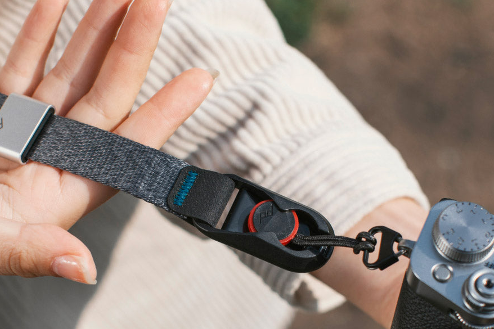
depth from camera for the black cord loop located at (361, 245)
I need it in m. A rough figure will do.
0.29 metres or so.
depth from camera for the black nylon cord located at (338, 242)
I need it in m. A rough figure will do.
0.29 metres or so.
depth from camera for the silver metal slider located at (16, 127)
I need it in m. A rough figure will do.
0.31 metres or so.
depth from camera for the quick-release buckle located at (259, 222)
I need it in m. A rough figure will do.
0.30 metres or so.
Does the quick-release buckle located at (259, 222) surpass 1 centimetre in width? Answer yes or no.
Yes.
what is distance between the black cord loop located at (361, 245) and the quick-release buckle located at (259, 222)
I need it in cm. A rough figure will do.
Roughly 4 centimetres.
